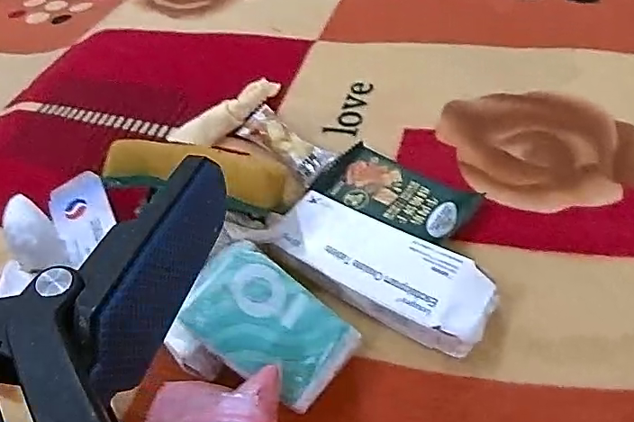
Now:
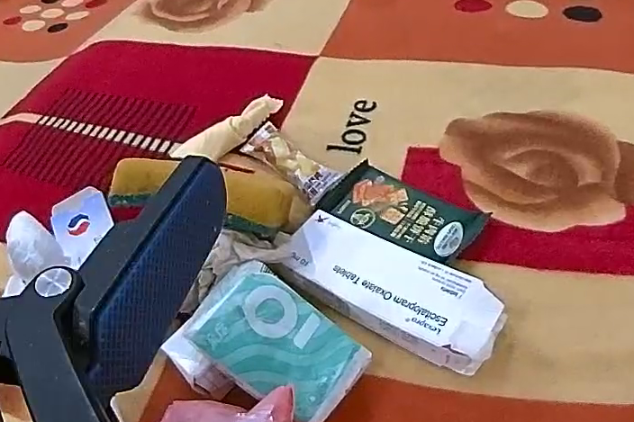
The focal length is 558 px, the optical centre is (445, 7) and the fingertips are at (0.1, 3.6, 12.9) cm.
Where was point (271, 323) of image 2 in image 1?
[259, 302]
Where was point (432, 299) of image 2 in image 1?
[423, 279]
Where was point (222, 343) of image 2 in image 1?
[210, 321]
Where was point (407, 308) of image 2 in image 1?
[398, 288]
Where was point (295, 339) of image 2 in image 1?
[283, 319]
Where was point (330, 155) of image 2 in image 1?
[326, 137]
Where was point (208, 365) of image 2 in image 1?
[197, 345]
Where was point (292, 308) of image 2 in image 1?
[280, 287]
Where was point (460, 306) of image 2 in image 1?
[451, 287]
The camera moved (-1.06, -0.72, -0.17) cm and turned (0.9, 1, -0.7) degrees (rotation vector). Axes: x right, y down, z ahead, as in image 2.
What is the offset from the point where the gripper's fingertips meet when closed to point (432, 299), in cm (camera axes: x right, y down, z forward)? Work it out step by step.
Match in image 1: (423, 279)
Lens distortion: too large to triangulate
Depth by eye ≈ 24.6 cm
Right of the camera ≈ -0.6 cm
Down from the camera ≈ 14.2 cm
Offset = (right, down, depth) - fingertips = (-0.6, 14.2, 24.6) - (0.1, 3.6, 12.9) = (-0.7, 10.6, 11.7) cm
Is that point where the fingertips would close? no
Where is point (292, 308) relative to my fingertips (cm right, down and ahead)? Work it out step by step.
Match in image 1: (280, 287)
Lens distortion: large, but it mostly cancels out here
Corrected for the turn = (280, 287) rotated by (-0.9, -1, 0.7) degrees = (264, 297)
Parallax in x = 264 - 292 = -28 px
Pixels from centre = 264 - 445 = -181 px
Depth = (focal length * move right - pixels from centre * move ahead) / parallax = (558 * (-1.06) - (-181) * (-0.17)) / (-28) = (-591.48 - 30.77) / (-28) = -622.25 / (-28) = 22.2 cm
Right of the camera ≈ -7.0 cm
Down from the camera ≈ 13.8 cm
Offset = (right, down, depth) - fingertips = (-7.0, 13.8, 22.2) - (0.1, 3.6, 12.9) = (-7.1, 10.2, 9.3) cm
Is that point where the fingertips would close? no
